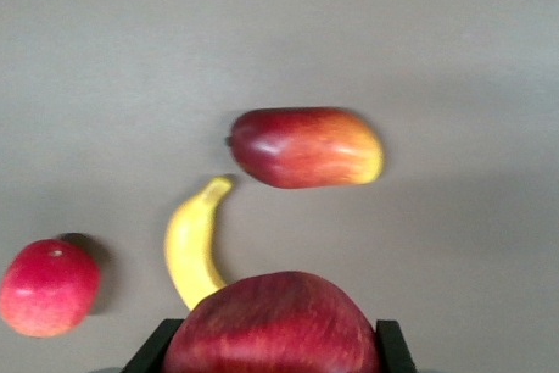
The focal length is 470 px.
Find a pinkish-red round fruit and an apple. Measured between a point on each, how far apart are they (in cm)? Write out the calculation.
Pinkish-red round fruit: at (49, 287), depth ≈ 37.4 cm
Apple: at (267, 337), depth ≈ 12.3 cm
Difference in the image plane ≈ 20.1 cm
Depth difference = 37.4 - 12.3 = 25.1 cm
Distance = √(difference in the image plane² + depth difference²) = √(20.1² + 25.1²) = 32.2 cm
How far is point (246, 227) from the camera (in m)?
0.425
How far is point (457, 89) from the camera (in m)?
0.397
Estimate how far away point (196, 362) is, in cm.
12.2
